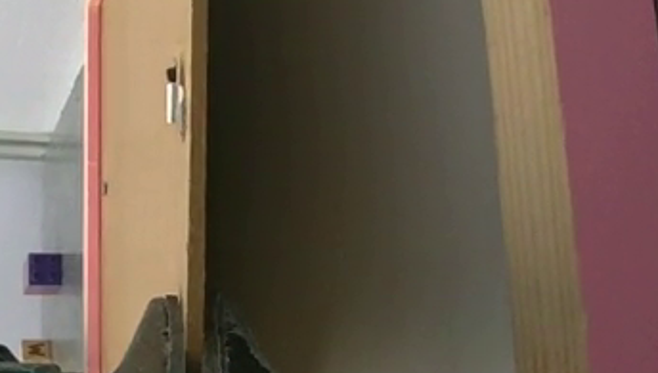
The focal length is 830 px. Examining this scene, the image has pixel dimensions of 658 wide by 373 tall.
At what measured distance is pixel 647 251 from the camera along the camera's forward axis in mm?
128

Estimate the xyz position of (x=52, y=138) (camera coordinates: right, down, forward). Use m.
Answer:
(-0.319, -0.055, 0.920)

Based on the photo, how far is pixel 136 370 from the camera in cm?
10.2

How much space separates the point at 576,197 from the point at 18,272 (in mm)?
957

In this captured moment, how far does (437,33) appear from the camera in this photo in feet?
0.64

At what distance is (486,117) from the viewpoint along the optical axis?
0.18 m

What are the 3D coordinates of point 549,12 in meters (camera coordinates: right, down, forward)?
(0.033, -0.026, 0.132)

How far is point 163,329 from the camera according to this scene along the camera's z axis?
118mm

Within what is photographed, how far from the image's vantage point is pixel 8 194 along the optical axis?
0.99 m

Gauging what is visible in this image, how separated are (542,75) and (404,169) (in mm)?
76

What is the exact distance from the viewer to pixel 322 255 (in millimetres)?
249

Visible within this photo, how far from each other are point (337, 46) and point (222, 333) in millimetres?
140

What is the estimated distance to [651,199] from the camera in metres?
0.13

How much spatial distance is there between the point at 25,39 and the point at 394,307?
23.26 inches

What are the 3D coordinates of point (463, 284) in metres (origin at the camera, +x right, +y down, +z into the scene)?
(0.028, 0.021, 0.180)

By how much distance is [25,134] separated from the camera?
98.8 cm
